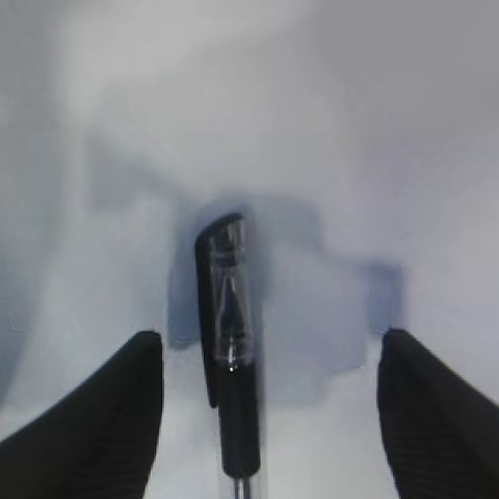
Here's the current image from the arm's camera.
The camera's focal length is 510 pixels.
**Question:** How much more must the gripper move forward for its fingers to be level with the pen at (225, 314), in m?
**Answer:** About 0.007 m.

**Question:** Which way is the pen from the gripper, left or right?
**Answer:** Left.

